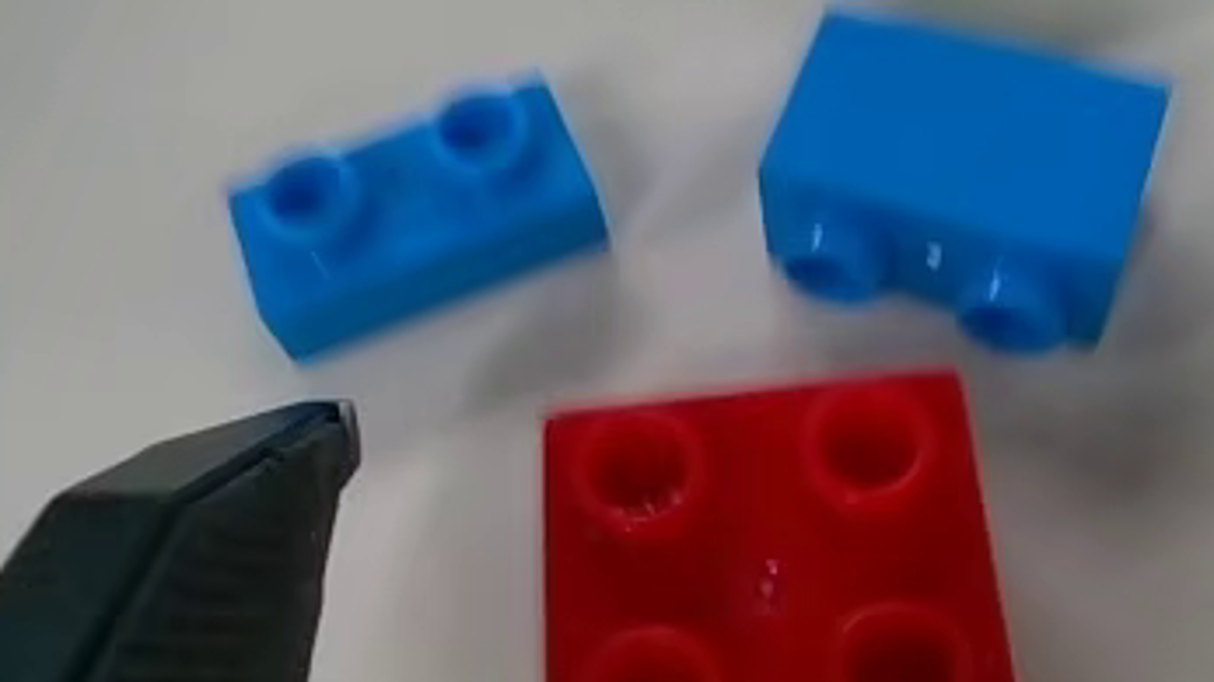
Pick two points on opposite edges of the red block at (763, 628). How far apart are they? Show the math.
Actual size ≈ 3.1 cm
Endpoints: (543, 650), (1002, 605)
Size in pixels = √((1002 − 543)² + (650 − 605)²) = 461 px
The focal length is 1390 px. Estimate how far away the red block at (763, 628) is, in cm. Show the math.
Depth = focal length × actual size ÷ size in pixels = 1390 × 3.1 ÷ 461 = 9.3 cm
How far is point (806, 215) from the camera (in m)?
0.12
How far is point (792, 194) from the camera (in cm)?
12.2
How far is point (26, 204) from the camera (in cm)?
14.0
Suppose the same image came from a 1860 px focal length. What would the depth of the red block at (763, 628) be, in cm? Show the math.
Depth = focal length × actual size ÷ size in pixels = 1860 × 3.1 ÷ 461 = 12.5 cm
